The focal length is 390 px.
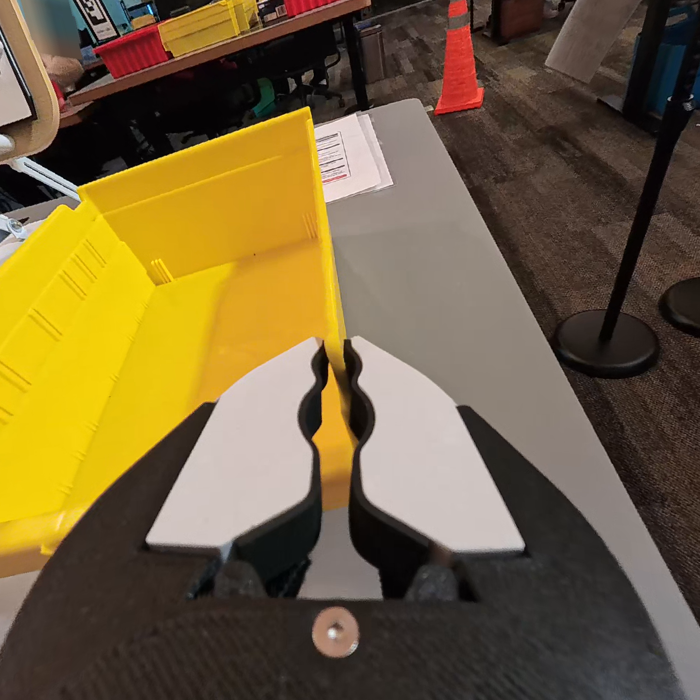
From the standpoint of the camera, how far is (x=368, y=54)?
3534mm

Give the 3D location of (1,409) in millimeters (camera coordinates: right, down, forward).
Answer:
(-190, 33, 204)

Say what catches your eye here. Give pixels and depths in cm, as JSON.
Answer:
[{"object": "grey table", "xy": [427, 300], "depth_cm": 28.4}, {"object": "orange cone", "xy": [459, 50], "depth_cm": 247.6}, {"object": "long empty yellow bin", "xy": [85, 381], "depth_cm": 26.5}]

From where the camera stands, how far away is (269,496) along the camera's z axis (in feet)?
0.234

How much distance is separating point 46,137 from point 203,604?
0.535 m

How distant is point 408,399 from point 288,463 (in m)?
0.036

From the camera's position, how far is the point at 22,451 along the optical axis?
209 millimetres

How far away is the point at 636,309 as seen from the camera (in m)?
1.166

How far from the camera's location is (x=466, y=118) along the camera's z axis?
8.206 feet

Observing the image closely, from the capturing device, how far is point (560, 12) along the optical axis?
3759 millimetres

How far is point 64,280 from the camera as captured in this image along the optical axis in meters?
0.272

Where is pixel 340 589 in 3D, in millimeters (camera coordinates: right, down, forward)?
(-5, 104, 165)

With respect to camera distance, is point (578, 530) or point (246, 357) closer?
point (578, 530)

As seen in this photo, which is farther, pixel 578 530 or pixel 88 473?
pixel 88 473

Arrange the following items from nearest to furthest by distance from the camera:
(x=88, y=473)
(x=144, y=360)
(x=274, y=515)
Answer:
(x=274, y=515) < (x=88, y=473) < (x=144, y=360)

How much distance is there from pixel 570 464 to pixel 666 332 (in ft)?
3.894

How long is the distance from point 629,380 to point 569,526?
1.161m

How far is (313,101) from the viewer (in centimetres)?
360.9
